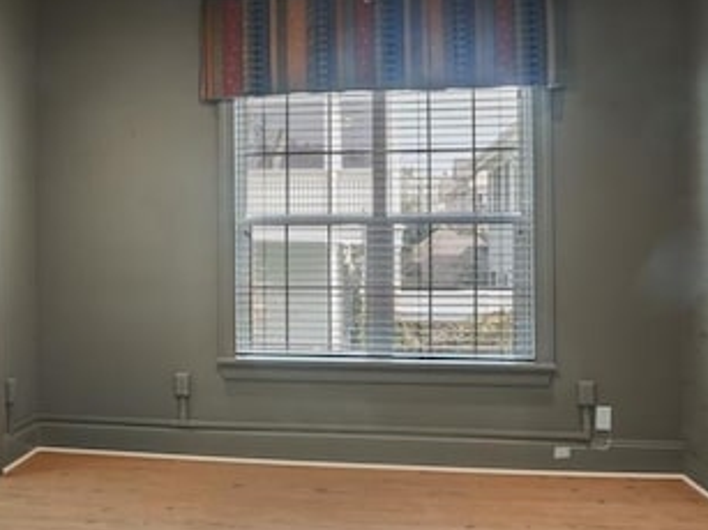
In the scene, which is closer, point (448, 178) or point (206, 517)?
point (206, 517)

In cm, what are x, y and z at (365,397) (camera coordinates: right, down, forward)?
(4, 73, 391)

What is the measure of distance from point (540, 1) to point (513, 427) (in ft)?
7.32

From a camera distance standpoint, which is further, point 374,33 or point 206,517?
point 374,33

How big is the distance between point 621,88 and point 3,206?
3302mm

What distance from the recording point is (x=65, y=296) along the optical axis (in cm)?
390

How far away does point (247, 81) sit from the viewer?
382 cm

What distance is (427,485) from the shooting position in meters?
3.62

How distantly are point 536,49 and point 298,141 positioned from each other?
131 centimetres

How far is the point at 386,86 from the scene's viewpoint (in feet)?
12.5

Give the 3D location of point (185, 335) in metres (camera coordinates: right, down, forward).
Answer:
(-0.97, 0.40, 3.91)

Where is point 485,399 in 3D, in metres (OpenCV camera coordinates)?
(0.67, 0.72, 3.91)

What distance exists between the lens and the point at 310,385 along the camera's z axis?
3.91 m

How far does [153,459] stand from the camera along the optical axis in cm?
382

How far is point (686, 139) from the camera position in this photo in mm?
3850

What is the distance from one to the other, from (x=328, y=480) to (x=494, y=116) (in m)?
2.11

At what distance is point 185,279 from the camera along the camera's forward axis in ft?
12.8

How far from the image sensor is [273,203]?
3.93 meters

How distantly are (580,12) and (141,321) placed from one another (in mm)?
2884

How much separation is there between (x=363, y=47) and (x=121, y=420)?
8.20 feet

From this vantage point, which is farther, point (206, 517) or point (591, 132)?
point (591, 132)
